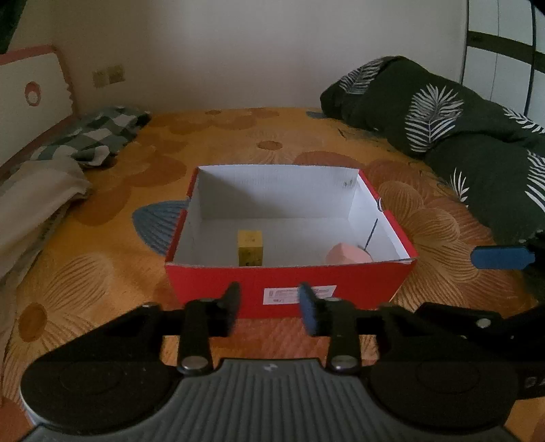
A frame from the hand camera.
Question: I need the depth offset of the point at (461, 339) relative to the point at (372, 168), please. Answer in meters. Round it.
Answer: That's about -0.58 m.

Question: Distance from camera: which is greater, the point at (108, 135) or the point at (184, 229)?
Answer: Looks like the point at (108, 135).

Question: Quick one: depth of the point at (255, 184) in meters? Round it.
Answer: About 0.42 m.

